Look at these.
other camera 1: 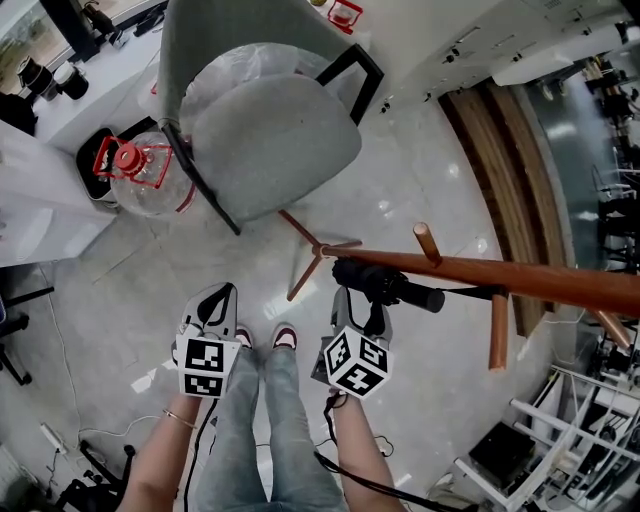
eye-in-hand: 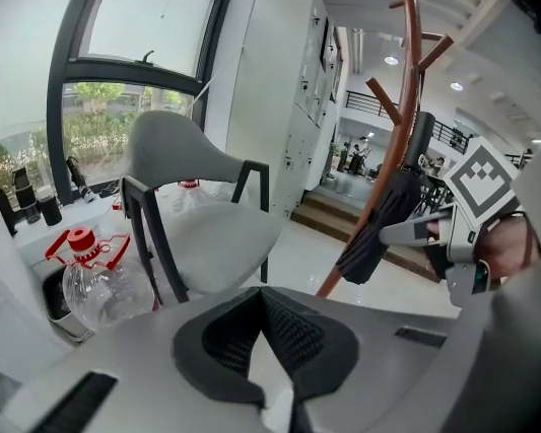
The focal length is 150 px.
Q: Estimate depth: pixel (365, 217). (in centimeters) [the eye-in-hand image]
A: 27 centimetres
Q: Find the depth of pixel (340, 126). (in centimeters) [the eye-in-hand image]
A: 568 centimetres
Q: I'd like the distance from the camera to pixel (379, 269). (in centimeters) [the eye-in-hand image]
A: 117 centimetres
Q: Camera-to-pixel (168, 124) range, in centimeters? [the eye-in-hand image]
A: 43 centimetres
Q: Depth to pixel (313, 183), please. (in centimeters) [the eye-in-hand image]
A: 180 centimetres
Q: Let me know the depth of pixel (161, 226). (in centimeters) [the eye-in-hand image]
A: 23 centimetres
